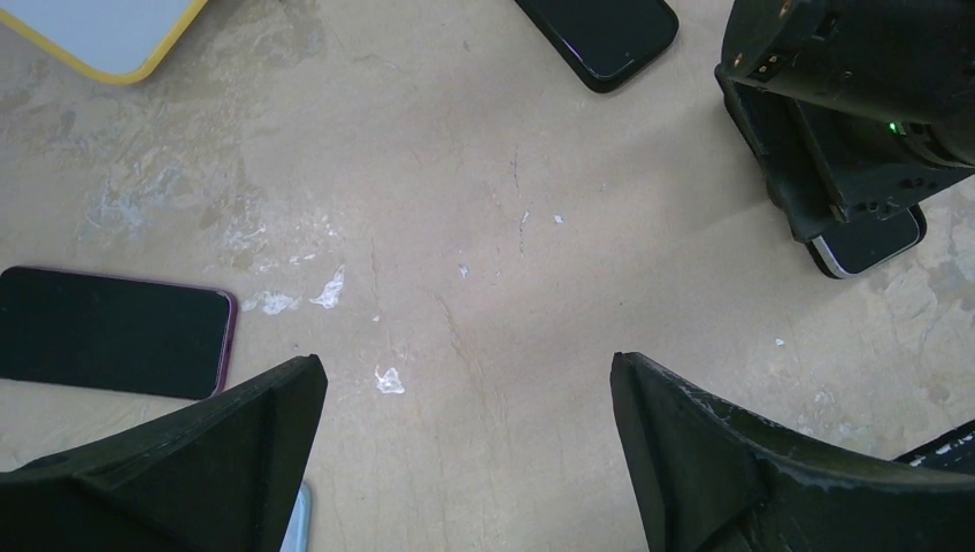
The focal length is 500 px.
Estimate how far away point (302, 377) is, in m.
0.133
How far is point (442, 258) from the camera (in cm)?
32.3
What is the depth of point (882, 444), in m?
0.315
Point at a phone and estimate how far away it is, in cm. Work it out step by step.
Pixel: (99, 332)
Opposite edges: (108, 388), (120, 279)
Size in pixels = √((120 - 108)² + (388 - 279)²) = 110 px
Actual size ≈ 6.9 cm
Distance = focal length · actual size / size in pixels = 500 · 6.9 / 110 = 31.4 cm
